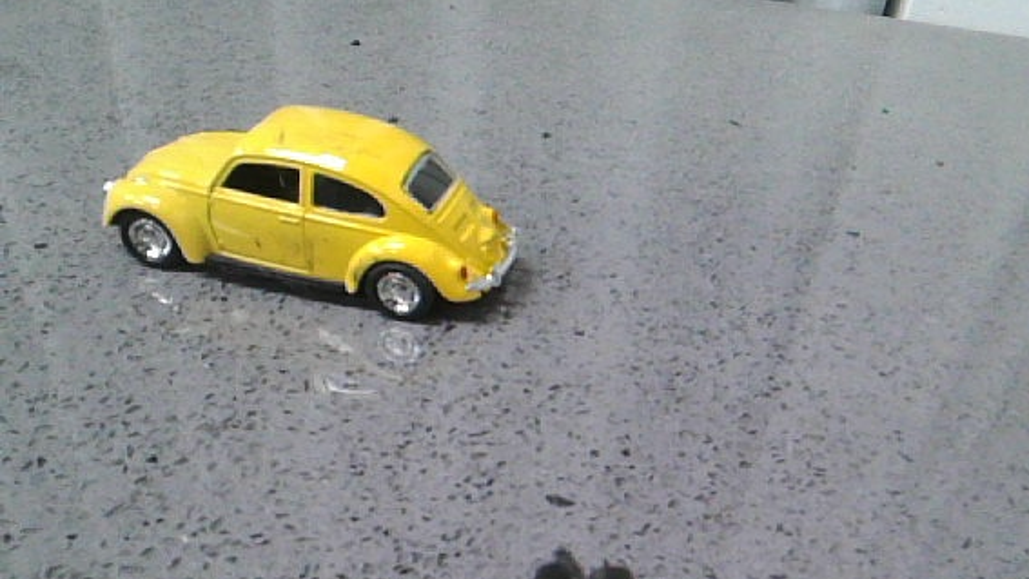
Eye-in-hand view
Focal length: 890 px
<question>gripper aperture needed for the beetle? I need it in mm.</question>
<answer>Just about 47 mm.</answer>
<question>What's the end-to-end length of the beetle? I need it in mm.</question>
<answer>Estimated 104 mm.</answer>
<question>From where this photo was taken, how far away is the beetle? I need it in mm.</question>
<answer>Roughly 230 mm.</answer>
